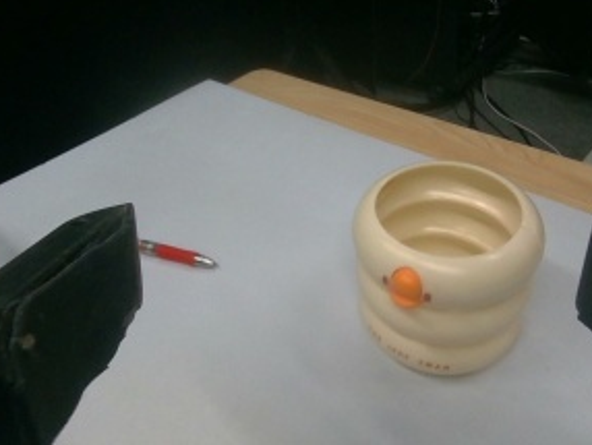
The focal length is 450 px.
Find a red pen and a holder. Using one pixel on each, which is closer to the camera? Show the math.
Red pen: at (176, 255), depth ≈ 37.0 cm
Holder: at (448, 263), depth ≈ 21.9 cm
Compare the depths: 21.9 < 37.0
Closer: holder
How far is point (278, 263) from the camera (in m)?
0.363
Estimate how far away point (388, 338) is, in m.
0.270
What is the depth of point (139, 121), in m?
0.578
